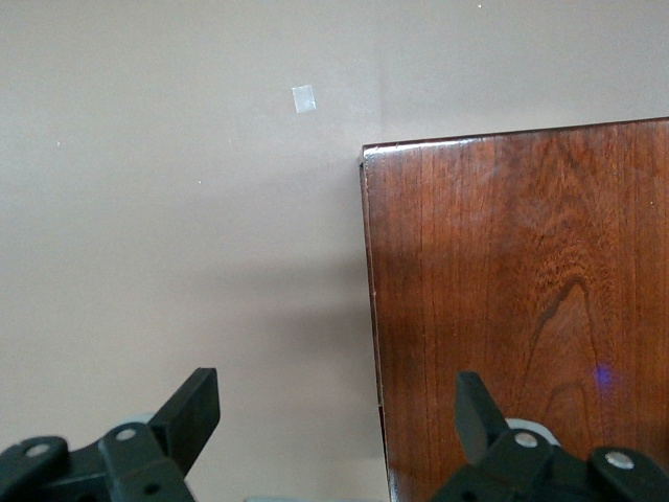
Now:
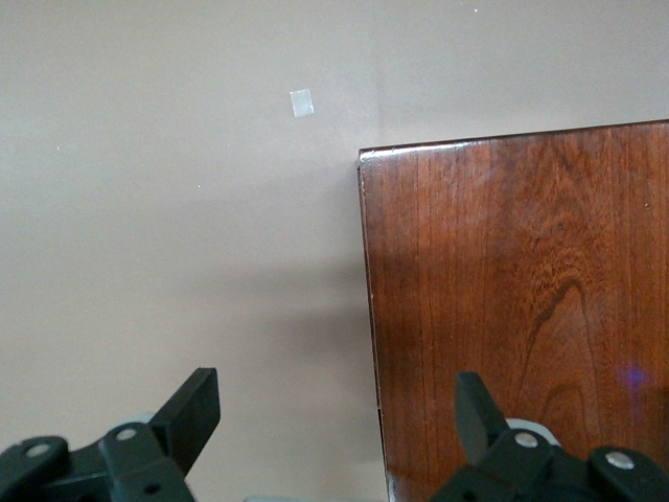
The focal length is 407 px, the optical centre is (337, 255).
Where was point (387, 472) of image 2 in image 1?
[388, 470]
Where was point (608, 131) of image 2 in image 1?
[614, 128]
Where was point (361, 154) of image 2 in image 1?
[364, 150]
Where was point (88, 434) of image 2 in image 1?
[87, 434]
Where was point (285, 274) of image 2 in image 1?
[287, 271]
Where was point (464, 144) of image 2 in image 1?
[468, 141]
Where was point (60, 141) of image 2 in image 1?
[60, 136]
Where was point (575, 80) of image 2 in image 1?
[579, 76]
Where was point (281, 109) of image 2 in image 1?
[283, 105]
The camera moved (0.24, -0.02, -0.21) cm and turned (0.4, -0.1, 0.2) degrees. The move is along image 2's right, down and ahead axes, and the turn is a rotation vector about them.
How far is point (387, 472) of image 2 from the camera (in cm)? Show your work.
Match in image 1: (388, 470)
Lens distortion: small
Corrected for the turn = (388, 470) rotated by (-0.4, 0.1, -0.2) degrees = (390, 474)
Parallax in x = 390 - 387 = 3 px, too small to triangulate
Depth by eye: about 34.7 cm
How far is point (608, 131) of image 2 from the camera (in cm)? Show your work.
Match in image 1: (614, 128)
Lens distortion: small
Corrected for the turn = (614, 128) rotated by (-0.4, 0.1, -0.2) degrees = (614, 130)
Parallax in x = 614 - 608 = 6 px, too small to triangulate
Depth by eye: about 29.3 cm
